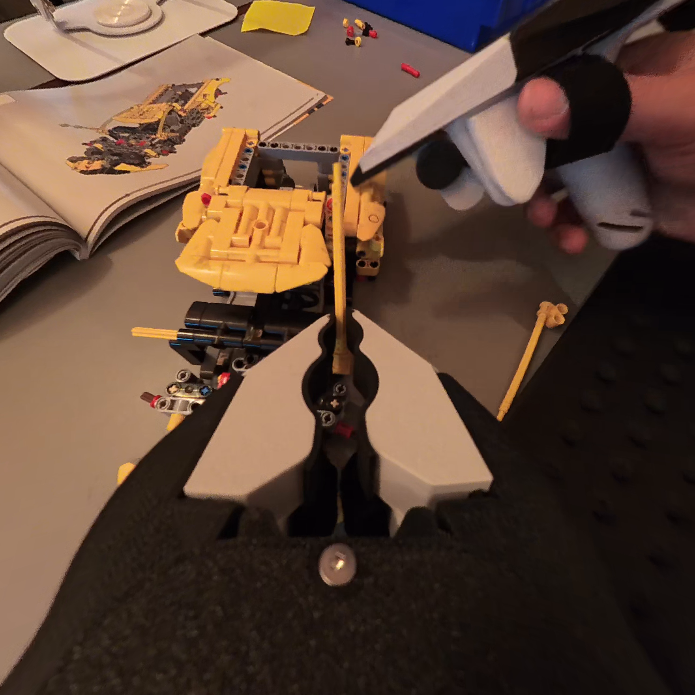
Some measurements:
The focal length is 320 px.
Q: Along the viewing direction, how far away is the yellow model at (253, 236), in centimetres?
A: 14.8 centimetres from the camera.
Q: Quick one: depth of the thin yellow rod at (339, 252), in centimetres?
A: It's 13.9 centimetres away.
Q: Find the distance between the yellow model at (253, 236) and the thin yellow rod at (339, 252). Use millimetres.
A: approx 42 millimetres
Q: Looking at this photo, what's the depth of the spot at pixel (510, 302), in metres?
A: The depth is 0.214 metres.
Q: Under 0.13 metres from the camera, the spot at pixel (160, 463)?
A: Yes
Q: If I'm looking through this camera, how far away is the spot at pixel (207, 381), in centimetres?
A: It's about 16.9 centimetres away.
